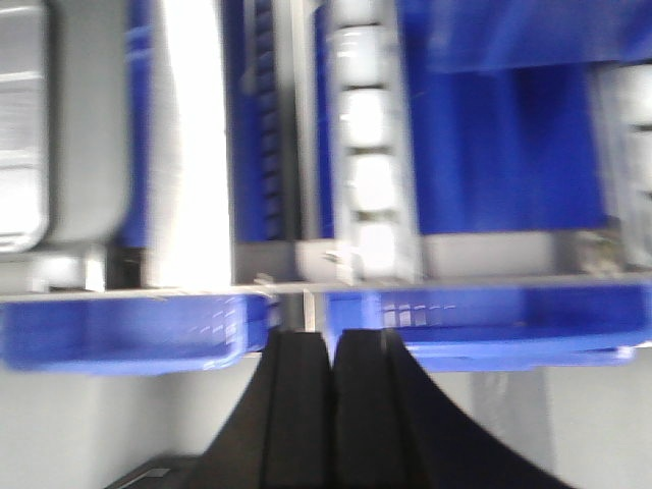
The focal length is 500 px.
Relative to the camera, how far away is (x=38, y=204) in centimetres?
27.5

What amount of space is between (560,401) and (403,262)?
0.826 meters

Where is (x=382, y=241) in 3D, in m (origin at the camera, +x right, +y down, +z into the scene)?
(0.030, 0.007, 0.264)

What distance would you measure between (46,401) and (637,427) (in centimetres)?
114.3

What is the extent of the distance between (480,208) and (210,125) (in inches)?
20.70

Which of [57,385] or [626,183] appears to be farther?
[57,385]

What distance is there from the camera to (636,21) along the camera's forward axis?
25.0 centimetres

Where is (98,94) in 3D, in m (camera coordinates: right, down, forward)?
(-0.124, -0.074, 0.278)

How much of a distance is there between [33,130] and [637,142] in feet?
1.102

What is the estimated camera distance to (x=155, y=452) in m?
1.008

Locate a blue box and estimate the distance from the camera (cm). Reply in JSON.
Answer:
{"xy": [112, 331], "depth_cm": 86.4}

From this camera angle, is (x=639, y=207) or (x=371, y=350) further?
(x=639, y=207)

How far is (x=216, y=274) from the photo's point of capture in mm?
258

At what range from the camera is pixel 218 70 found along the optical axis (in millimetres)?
270

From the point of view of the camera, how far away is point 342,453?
0.250 feet

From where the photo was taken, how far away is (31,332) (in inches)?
29.27

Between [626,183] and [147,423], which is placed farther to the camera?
[147,423]

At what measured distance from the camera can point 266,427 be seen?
0.080 metres
